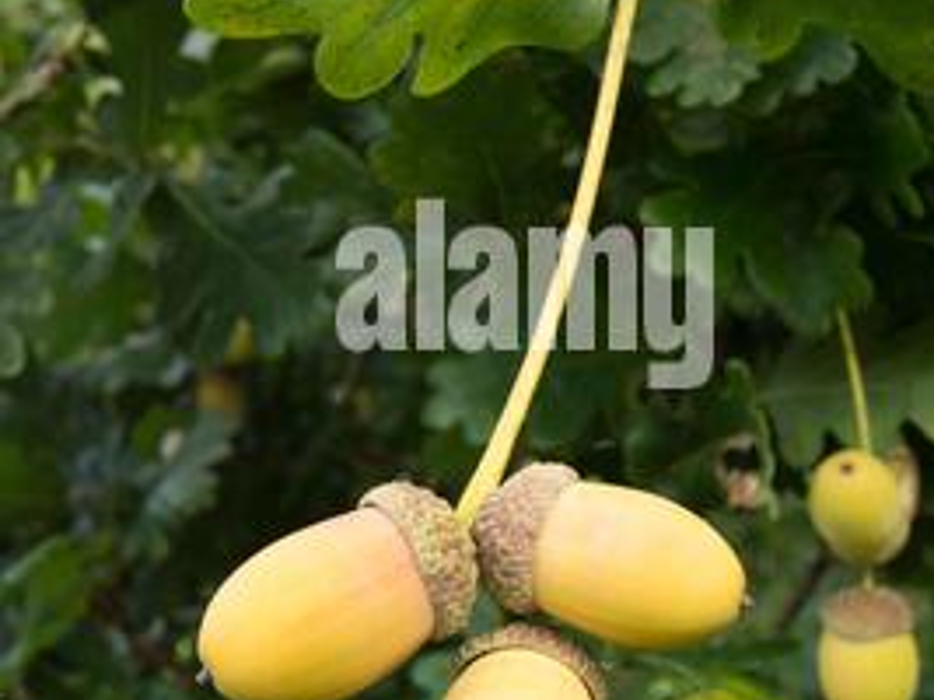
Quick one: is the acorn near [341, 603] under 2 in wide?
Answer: Yes
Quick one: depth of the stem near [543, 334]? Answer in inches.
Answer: 12.1
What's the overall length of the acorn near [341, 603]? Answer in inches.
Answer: 1.2
